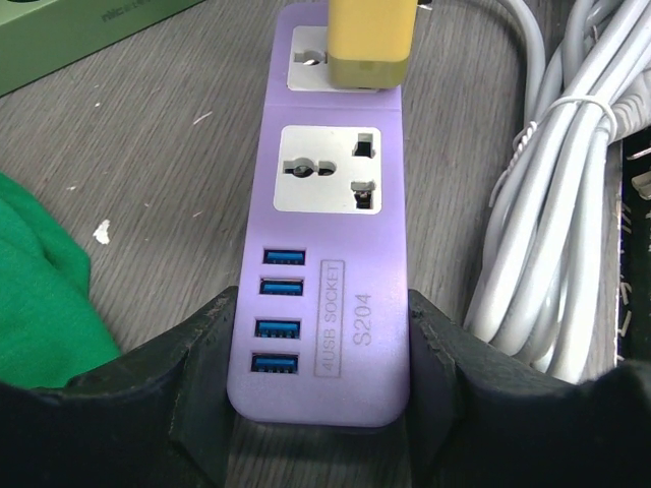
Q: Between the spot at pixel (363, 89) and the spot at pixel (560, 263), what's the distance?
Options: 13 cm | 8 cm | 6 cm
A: 8 cm
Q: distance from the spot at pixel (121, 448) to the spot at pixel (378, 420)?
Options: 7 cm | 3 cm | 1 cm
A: 7 cm
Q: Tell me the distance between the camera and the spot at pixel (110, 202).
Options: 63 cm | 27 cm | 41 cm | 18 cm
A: 18 cm
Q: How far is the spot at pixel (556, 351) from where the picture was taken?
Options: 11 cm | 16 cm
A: 11 cm
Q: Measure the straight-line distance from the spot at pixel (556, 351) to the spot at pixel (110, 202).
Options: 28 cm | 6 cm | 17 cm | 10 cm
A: 17 cm
